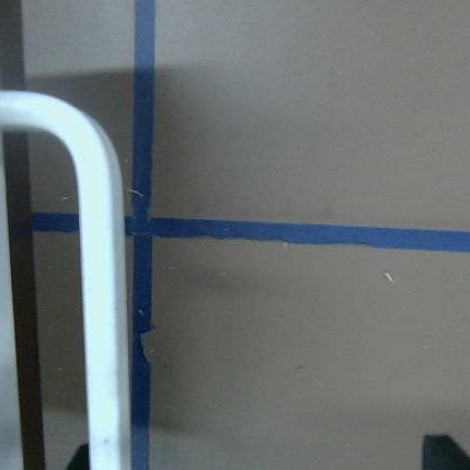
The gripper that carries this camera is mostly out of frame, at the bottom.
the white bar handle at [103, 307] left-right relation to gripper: Left.
